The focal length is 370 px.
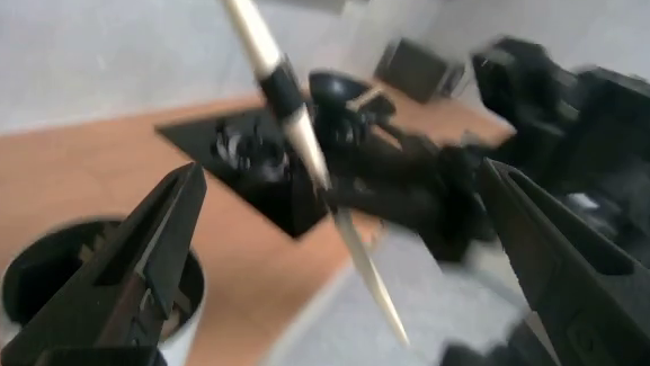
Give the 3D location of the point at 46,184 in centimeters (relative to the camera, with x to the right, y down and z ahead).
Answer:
(-44.3, 0.2, 56.1)

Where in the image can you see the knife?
(293, 115)

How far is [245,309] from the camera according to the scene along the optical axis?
0.55 m

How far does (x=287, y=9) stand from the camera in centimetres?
114.3

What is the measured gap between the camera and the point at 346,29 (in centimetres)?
148.1

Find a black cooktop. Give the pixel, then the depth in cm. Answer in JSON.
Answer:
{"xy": [248, 150], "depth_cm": 90.0}

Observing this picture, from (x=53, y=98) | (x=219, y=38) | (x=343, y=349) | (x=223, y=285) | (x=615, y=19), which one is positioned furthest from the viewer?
(x=615, y=19)

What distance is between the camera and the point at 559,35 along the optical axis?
2025 mm

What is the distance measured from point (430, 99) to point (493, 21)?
0.61m

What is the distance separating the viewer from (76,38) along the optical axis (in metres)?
0.67

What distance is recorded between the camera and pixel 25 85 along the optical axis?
2.112ft

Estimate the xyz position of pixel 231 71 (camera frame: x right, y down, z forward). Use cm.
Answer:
(-28.0, -33.4, 108.7)

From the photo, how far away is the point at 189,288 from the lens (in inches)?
11.61

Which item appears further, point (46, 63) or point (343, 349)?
point (343, 349)

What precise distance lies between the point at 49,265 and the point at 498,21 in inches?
96.11

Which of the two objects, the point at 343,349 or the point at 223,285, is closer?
the point at 223,285

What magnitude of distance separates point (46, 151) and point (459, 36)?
2256mm

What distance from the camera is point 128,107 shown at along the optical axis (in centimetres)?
86.2

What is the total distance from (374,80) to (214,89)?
1191 mm
